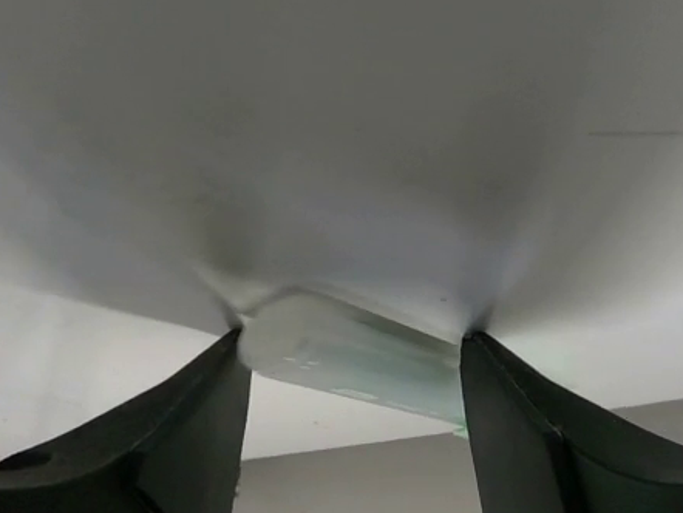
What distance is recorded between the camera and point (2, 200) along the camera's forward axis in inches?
3.63

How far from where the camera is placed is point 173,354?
0.165 metres

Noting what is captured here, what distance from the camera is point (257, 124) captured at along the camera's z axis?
0.074 meters

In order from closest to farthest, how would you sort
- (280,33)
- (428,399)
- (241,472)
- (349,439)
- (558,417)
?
1. (280,33)
2. (558,417)
3. (428,399)
4. (349,439)
5. (241,472)

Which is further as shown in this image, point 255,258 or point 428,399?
point 428,399

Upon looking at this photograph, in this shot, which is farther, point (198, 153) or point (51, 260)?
point (51, 260)

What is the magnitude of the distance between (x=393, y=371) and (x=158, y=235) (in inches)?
2.60

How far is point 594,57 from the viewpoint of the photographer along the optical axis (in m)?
0.062

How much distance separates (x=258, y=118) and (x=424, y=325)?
7.9 centimetres

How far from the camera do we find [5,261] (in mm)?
113

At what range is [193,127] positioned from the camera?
7.5 cm

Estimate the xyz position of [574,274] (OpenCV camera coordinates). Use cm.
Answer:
(4.3, 0.3, 11.1)

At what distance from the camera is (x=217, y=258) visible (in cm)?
10.9

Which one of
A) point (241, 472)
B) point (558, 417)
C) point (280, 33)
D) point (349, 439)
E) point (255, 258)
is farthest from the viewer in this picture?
point (241, 472)

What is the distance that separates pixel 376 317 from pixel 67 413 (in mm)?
168

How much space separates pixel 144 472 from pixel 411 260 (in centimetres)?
5.5

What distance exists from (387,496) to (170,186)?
1.108ft

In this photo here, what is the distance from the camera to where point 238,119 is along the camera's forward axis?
73mm

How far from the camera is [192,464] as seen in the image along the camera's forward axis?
0.097 metres

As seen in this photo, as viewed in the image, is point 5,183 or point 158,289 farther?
point 158,289

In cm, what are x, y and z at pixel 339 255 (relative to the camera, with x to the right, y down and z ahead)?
(0.0, 0.0, 10.6)

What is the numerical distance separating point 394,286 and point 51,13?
0.252 ft

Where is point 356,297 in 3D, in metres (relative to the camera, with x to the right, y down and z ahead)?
(0.003, 0.008, 0.124)
